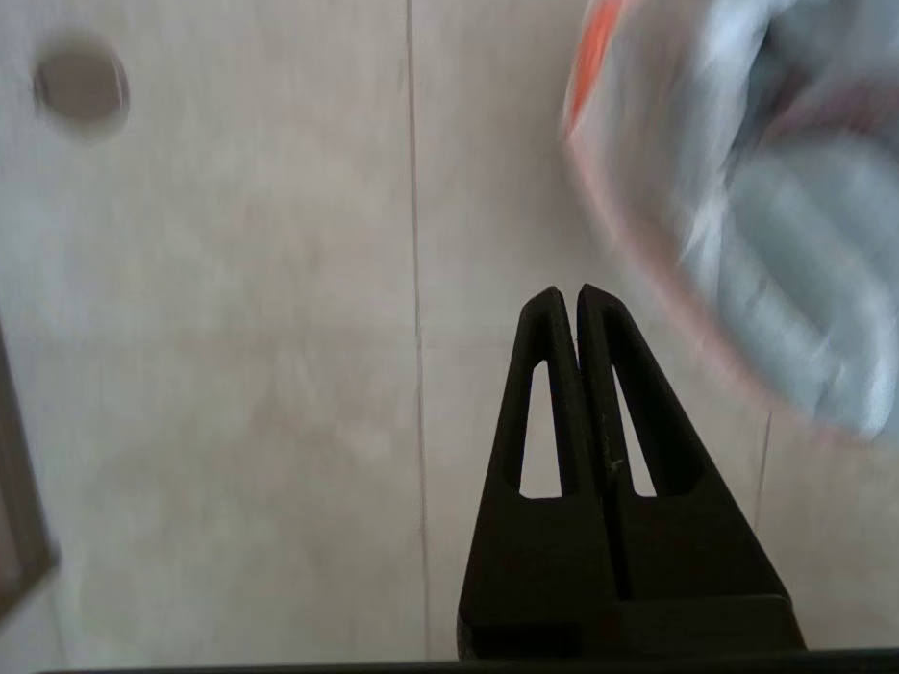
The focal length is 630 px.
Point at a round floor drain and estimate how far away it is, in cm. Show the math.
Pixel: (83, 84)
Edge pixels: (78, 38), (82, 134)
Apparent size = sqrt((82 - 78)^2 + (134 - 38)^2) = 96 px
Actual size: about 6.3 cm
Distance from the camera = focal length * actual size / apparent size = 630 * 6.3 / 96 = 41.3 cm
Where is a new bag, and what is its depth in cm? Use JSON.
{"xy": [866, 221], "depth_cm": 27.4}
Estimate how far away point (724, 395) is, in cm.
54.8
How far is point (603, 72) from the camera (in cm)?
21.6
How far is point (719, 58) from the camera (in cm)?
19.7
